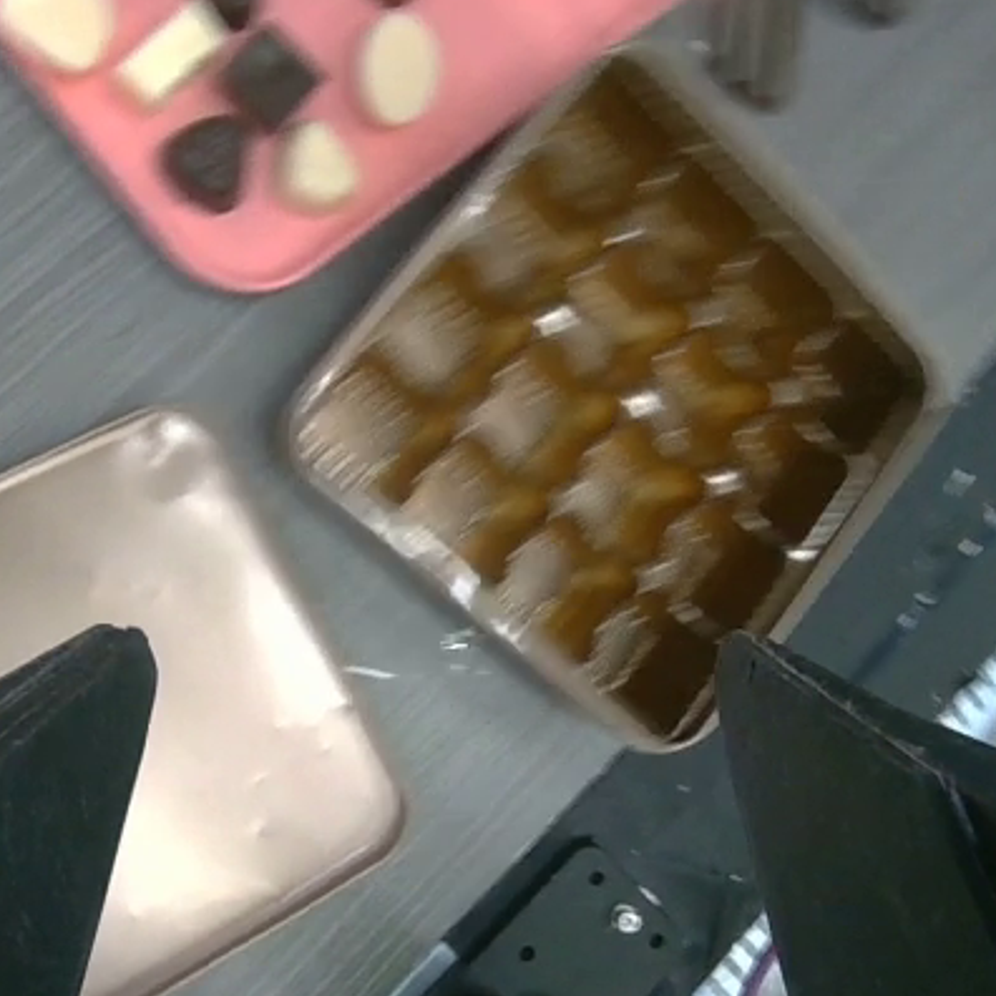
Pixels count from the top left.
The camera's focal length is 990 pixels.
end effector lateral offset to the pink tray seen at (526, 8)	right by 1.3 inches
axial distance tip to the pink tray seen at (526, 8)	12.1 inches
